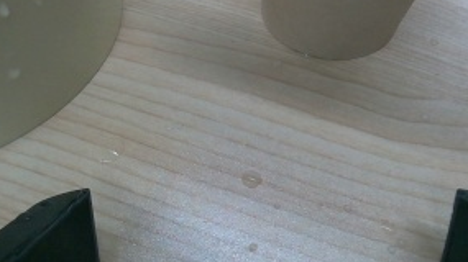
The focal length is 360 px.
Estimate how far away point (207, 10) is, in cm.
14.3
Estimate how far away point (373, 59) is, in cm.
13.0
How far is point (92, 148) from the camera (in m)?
0.115
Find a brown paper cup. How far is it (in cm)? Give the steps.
Location: (334, 18)
Edges: (265, 20), (401, 20)
Size in the image = 401 - 265 = 136 px
Actual size ≈ 4.7 cm
Depth = focal length * actual size / size in the image = 360 * 4.7 / 136 = 12.4 cm
